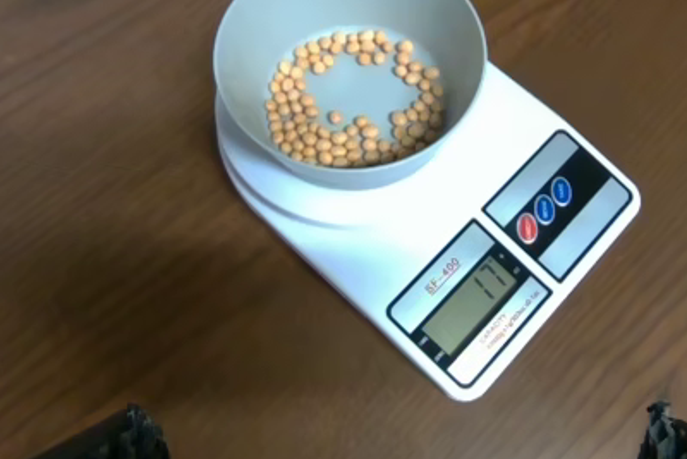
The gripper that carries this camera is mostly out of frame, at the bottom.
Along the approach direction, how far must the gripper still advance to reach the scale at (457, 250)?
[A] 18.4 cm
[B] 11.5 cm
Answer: A
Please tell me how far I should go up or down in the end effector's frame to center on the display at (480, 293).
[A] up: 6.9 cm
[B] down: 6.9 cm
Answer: B
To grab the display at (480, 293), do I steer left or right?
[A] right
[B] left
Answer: A
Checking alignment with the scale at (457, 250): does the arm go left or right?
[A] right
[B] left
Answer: A
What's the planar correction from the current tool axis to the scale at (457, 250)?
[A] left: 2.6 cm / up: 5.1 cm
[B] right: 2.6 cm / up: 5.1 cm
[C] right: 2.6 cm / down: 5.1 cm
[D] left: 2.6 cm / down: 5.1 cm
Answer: C
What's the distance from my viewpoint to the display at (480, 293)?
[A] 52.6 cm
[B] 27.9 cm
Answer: B
